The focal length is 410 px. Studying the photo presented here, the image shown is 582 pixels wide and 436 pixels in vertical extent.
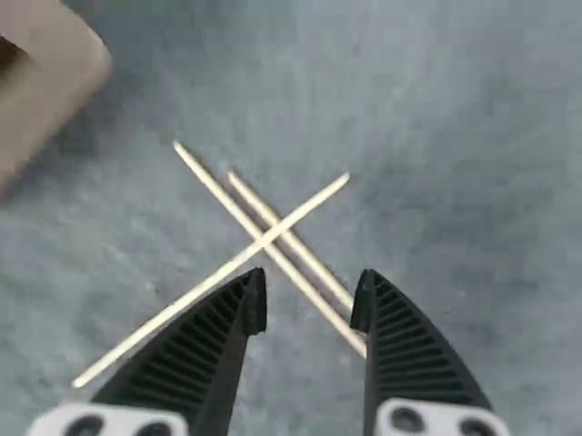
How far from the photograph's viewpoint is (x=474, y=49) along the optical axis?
0.250 metres

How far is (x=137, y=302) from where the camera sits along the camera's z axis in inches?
9.42

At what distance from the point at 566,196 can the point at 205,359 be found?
259mm

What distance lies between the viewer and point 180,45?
23.3 cm

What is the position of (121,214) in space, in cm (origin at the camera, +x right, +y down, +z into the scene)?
(-9.4, 0.0, 23.5)

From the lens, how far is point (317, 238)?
9.73 inches

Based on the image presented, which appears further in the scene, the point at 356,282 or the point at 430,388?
the point at 356,282

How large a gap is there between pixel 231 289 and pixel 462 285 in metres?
0.187

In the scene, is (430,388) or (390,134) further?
(390,134)

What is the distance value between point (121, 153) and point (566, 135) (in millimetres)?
268

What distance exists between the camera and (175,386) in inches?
3.31

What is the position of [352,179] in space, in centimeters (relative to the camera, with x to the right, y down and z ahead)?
(3.9, -2.1, 24.7)

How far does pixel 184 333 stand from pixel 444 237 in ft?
0.649

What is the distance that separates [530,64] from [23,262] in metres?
0.320

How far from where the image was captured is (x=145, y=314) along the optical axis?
9.46 inches

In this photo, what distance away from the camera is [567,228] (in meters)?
0.262

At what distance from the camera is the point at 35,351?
0.773 ft

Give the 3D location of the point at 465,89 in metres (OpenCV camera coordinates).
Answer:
(0.107, -0.076, 0.251)

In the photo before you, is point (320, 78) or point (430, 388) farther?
point (320, 78)

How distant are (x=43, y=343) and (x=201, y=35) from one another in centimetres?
19.6

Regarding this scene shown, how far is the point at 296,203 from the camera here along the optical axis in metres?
0.245
